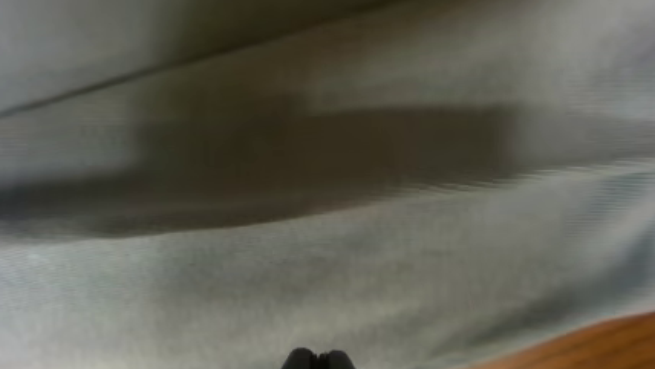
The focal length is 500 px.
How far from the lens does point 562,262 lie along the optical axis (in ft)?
0.435

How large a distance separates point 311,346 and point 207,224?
51 mm

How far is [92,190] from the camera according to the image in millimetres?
119

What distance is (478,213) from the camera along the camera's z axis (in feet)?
0.408

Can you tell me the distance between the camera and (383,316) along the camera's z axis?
14.1cm

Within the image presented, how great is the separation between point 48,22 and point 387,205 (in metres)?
0.084

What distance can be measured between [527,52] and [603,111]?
24 millimetres

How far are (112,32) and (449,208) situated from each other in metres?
0.086

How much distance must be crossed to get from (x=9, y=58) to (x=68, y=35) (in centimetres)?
1.4

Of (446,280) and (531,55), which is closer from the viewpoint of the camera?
(531,55)

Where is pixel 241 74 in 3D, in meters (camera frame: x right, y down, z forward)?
(-0.018, -0.023, 0.106)

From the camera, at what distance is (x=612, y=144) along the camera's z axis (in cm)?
11.6

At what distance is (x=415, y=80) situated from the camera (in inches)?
4.22

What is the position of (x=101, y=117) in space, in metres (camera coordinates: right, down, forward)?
(-0.050, -0.015, 0.109)

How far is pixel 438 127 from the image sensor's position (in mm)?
113

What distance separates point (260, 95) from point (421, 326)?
81 mm

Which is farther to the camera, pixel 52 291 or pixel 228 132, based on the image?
pixel 52 291

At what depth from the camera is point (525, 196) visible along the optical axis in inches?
4.81

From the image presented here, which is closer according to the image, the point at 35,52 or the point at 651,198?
the point at 35,52

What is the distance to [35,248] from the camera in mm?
127

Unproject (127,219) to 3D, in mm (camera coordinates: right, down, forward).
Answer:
(-50, 9, 123)
